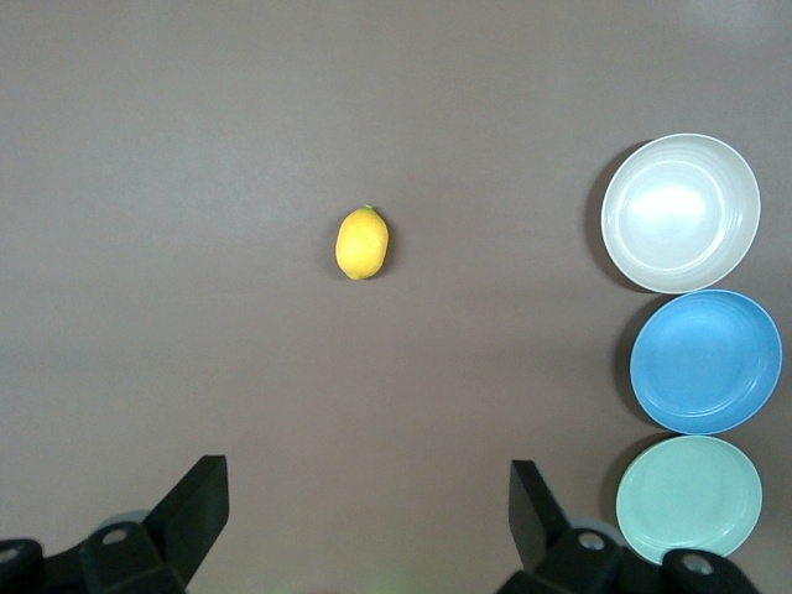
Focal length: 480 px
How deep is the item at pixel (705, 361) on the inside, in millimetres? 14 mm
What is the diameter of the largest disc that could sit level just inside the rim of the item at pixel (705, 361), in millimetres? 182 mm
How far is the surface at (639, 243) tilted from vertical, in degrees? 89 degrees
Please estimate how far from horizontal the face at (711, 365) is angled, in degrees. 0 degrees
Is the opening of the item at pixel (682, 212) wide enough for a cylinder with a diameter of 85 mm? Yep
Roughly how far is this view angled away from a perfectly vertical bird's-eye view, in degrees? 8 degrees
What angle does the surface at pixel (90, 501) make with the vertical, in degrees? 90 degrees
